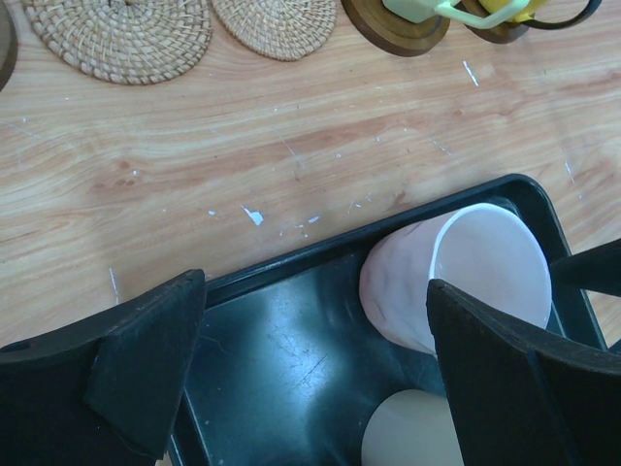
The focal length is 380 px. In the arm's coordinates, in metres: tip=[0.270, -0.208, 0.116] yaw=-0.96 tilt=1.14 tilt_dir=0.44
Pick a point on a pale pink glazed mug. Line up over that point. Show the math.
Pale pink glazed mug: pixel (479, 248)
Where the gripper would land: (257, 299)
Offset right in the image ≈ 0.134 m
Offset up in the image ≈ 0.036 m
Image right, in the arm's axes = (cos(yaw), sin(yaw)) = (cos(-0.96), sin(-0.96)) = (0.574, -0.819)
Image up, in the arm's axes = (-sin(yaw), cos(yaw)) = (0.819, 0.574)
Move = offset right × image right + offset up × image up = 0.134 × (0.574, -0.819) + 0.036 × (0.819, 0.574) = (0.106, -0.089) m
New position = tip + move = (0.270, -0.208) + (0.106, -0.089) = (0.376, -0.297) m
Distance to move = √(0.106² + (-0.089)²) = 0.138 m
Lined up before the move (within 0.02 m)? 0.138 ≥ 0.02, so no
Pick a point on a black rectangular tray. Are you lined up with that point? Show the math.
Black rectangular tray: pixel (292, 371)
Where the gripper would land: (257, 299)
Offset right in the image ≈ 0.027 m
Offset up in the image ≈ -0.046 m
Image right, in the arm's axes = (cos(yaw), sin(yaw)) = (cos(-0.96), sin(-0.96)) = (0.574, -0.819)
Image up, in the arm's axes = (-sin(yaw), cos(yaw)) = (0.819, 0.574)
Move = offset right × image right + offset up × image up = 0.027 × (0.574, -0.819) + (-0.046) × (0.819, 0.574) = (-0.022, -0.049) m
New position = tip + move = (0.270, -0.208) + (-0.022, -0.049) = (0.248, -0.257) m
Distance to move = √((-0.022)² + (-0.049)²) = 0.054 m
Lined up (within 0.02 m)? 0.054 ≥ 0.02, so no
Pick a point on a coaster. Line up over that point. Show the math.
Coaster: pixel (130, 41)
Where the gripper would land: (257, 299)
Offset right in the image ≈ -0.094 m
Offset up in the image ≈ 0.154 m
Image right, in the arm's axes = (cos(yaw), sin(yaw)) = (cos(-0.96), sin(-0.96)) = (0.574, -0.819)
Image up, in the arm's axes = (-sin(yaw), cos(yaw)) = (0.819, 0.574)
Move = offset right × image right + offset up × image up = -0.094 × (0.574, -0.819) + 0.154 × (0.819, 0.574) = (0.072, 0.165) m
New position = tip + move = (0.270, -0.208) + (0.072, 0.165) = (0.342, -0.043) m
Distance to move = √(0.072² + 0.165²) = 0.180 m
Lined up before the move (within 0.02 m)? 0.180 ≥ 0.02, so no
